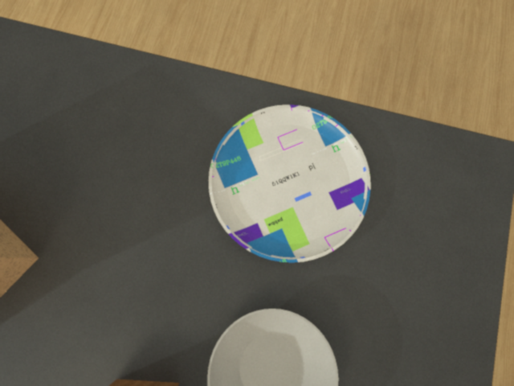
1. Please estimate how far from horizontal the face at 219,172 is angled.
32 deg.
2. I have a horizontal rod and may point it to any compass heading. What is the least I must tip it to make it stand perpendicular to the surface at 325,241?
60 deg.
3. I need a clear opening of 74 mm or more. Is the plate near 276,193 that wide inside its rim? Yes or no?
Yes.
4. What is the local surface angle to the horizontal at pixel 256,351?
0 deg.
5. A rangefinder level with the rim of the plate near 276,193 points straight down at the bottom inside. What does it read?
9 mm.
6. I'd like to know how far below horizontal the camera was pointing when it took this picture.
78 deg.
